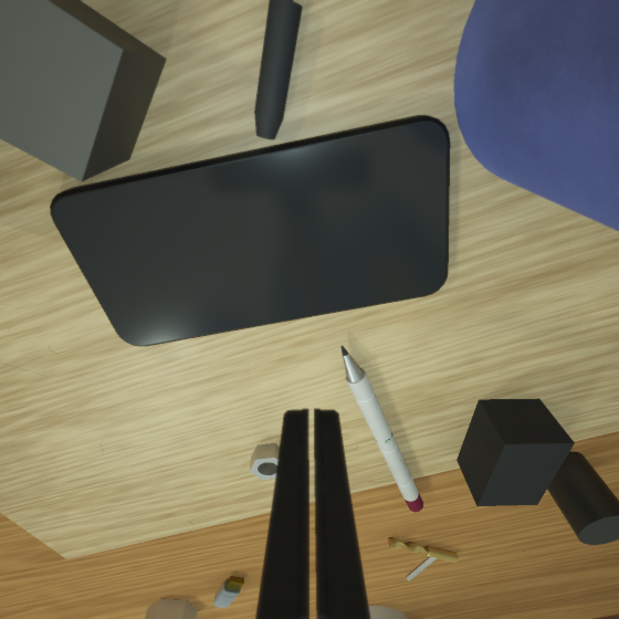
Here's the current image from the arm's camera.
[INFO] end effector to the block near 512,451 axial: 60 millimetres
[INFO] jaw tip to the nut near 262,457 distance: 143 millimetres
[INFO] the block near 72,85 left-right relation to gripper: left
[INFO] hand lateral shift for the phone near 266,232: left by 17 millimetres
